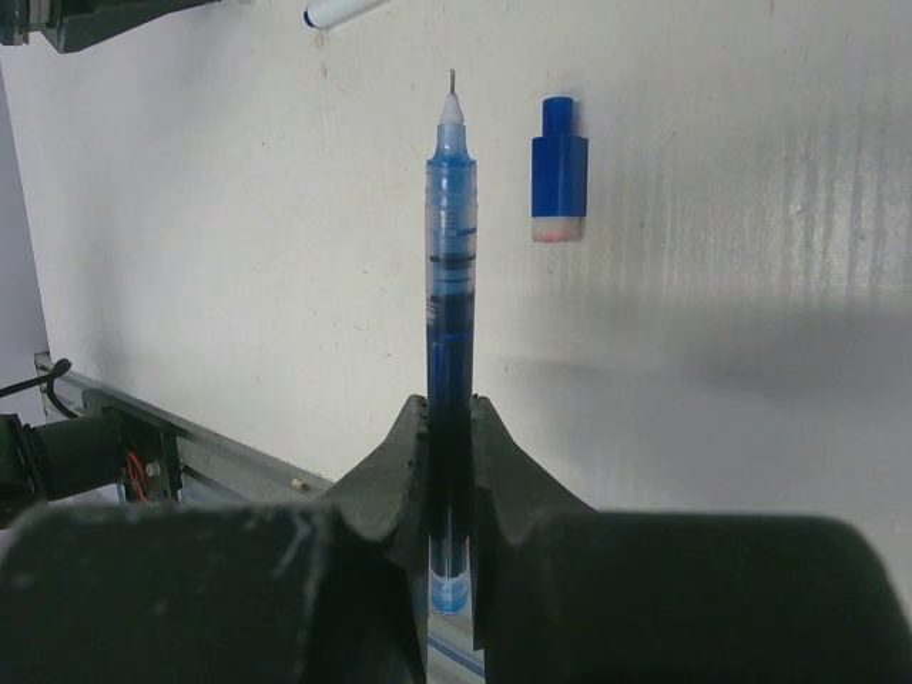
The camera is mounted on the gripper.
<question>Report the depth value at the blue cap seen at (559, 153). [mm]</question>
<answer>156 millimeters</answer>
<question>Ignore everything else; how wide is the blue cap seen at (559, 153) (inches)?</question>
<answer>0.6 inches</answer>
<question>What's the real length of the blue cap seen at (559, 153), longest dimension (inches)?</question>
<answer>1.3 inches</answer>
